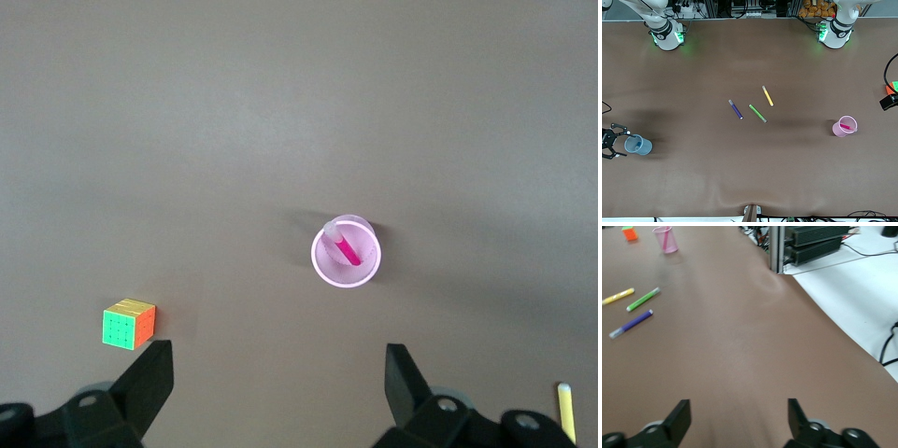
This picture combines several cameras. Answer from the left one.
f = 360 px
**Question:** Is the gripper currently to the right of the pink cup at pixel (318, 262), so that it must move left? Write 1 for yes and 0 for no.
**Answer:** 0

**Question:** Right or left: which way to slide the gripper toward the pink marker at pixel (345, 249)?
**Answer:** Right

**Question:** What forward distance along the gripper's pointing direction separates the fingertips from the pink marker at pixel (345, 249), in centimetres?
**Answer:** 34.0 cm

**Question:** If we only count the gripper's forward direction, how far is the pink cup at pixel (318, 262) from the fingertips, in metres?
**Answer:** 0.330 m

